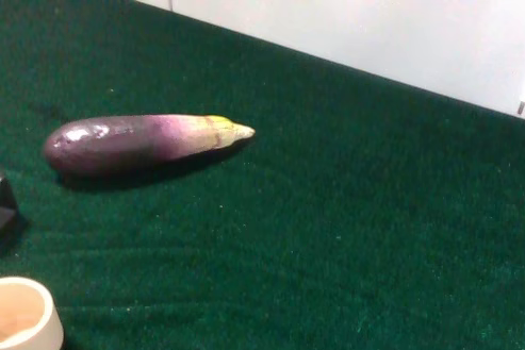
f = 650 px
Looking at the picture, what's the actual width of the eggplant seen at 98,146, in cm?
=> I'd put it at 4.1 centimetres.
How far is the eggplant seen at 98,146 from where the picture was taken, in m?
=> It's 0.518 metres away.
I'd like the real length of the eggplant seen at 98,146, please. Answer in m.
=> Roughly 0.178 metres.
